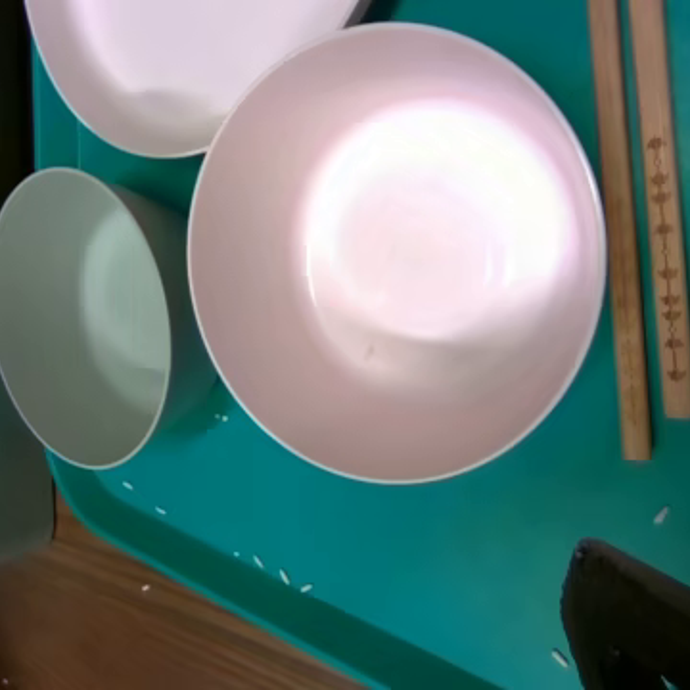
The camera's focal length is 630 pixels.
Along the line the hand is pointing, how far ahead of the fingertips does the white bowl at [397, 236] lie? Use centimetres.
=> 12.9 cm.
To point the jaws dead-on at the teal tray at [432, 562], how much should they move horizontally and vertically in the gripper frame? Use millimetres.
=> It's 59 mm right and 92 mm down in the gripper's frame.
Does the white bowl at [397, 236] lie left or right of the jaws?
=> right
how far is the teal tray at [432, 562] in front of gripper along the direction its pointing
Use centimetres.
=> Close to 9.7 cm.
